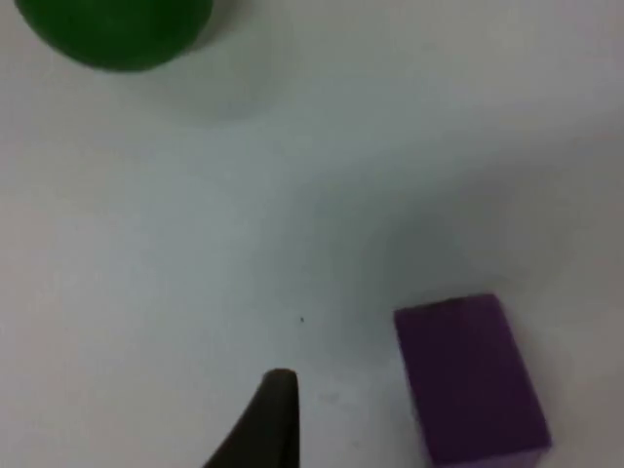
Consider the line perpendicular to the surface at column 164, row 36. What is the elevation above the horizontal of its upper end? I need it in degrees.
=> 37 deg
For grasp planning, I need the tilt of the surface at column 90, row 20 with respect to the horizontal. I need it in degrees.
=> 43 deg
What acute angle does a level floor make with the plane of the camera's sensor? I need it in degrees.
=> 11 deg
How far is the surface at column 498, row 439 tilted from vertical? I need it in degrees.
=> 45 deg
